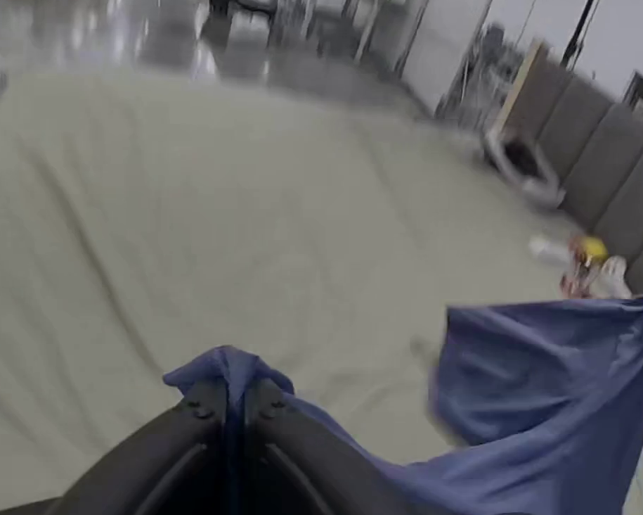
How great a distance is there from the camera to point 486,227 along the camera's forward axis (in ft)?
2.35

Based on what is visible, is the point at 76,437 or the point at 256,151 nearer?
the point at 76,437

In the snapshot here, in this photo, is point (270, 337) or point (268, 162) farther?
point (268, 162)

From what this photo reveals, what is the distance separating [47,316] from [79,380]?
0.230 ft

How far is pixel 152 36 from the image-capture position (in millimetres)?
2464

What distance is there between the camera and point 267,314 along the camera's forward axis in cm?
39.6

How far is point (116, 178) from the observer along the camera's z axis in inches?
17.64

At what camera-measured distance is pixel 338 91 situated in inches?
105.46

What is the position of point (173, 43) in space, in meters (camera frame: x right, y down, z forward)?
(-1.031, -1.563, 2.477)

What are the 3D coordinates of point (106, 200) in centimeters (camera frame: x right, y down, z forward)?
(-25.0, -6.3, 41.6)

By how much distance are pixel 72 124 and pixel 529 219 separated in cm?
91.5

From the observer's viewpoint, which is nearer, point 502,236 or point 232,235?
point 232,235

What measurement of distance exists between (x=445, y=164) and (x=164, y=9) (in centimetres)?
364.4

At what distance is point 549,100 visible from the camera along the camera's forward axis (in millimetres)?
1037

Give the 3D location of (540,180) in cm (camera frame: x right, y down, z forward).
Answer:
(57.2, -17.8, 93.7)

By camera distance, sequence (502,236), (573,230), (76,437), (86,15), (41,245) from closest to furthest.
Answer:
1. (76,437)
2. (41,245)
3. (502,236)
4. (573,230)
5. (86,15)

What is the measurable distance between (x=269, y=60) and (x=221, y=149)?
2.53 m

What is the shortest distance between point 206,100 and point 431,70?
2815 millimetres

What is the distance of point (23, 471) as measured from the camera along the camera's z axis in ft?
0.66

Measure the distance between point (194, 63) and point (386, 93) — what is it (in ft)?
5.14

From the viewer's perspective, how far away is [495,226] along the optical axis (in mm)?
738

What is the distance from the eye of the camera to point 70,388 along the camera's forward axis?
261 millimetres

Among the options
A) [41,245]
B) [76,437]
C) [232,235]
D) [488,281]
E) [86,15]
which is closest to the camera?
[76,437]
